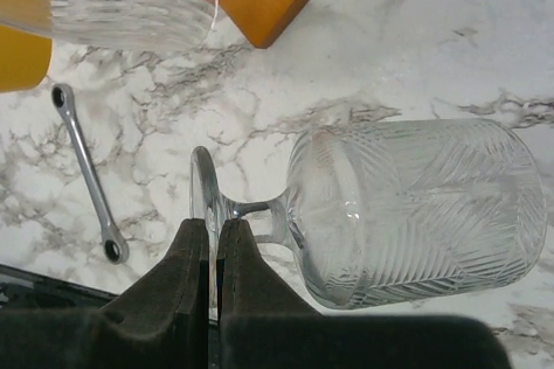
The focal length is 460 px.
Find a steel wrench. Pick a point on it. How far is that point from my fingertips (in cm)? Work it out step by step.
Where the fingertips would meet: at (220, 229), depth: about 14.9 cm
Steel wrench: at (115, 246), depth: about 55.8 cm
Forward = object depth - fingertip depth = 55.8 - 14.9 = 40.9 cm
Right of the fingertips: about -14.5 cm
Down from the fingertips: about 7.6 cm
Distance = sqrt(forward^2 + right^2 + down^2) = sqrt(40.9^2 + (-14.5)^2 + 7.6^2) = 44.1 cm
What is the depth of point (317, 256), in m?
0.15
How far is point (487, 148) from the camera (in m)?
0.16
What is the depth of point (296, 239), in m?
0.16
